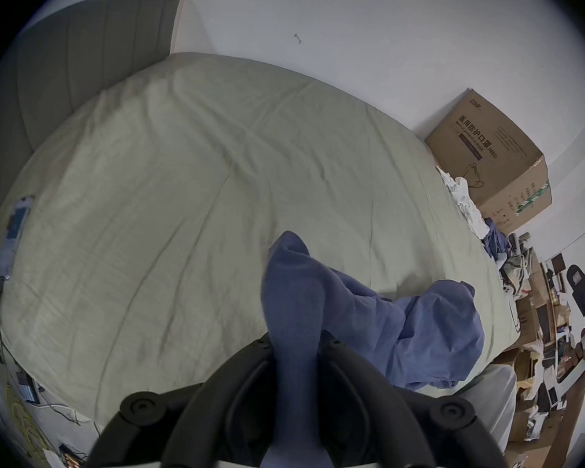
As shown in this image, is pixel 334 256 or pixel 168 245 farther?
pixel 334 256

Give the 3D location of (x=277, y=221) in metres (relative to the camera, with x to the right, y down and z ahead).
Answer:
(-0.020, -0.017, 0.266)

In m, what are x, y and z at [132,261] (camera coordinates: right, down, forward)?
(-0.179, 0.028, 0.174)

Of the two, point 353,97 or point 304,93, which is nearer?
point 304,93

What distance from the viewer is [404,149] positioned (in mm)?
651

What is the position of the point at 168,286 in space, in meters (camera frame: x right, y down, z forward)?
(-0.131, 0.053, 0.179)

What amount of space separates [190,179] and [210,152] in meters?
0.068

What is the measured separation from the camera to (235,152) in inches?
12.14

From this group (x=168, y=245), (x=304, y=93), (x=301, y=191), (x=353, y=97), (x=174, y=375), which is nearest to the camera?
(x=174, y=375)

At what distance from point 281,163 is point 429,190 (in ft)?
1.681

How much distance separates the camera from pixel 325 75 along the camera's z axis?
2.543 feet

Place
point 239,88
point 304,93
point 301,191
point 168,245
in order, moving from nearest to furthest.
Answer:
point 168,245 < point 301,191 < point 239,88 < point 304,93

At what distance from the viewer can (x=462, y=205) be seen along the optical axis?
2.049 ft

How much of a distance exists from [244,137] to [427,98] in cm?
111.3

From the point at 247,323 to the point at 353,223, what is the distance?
0.738 feet

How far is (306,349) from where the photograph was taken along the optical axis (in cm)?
8.7

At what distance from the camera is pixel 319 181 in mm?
342

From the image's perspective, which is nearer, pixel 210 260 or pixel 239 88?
pixel 210 260

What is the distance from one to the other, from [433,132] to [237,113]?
1.190 meters

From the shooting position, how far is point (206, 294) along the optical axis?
0.189 meters

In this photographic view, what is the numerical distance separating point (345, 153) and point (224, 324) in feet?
1.385

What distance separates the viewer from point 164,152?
0.858 feet

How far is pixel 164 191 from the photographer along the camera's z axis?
0.230 m
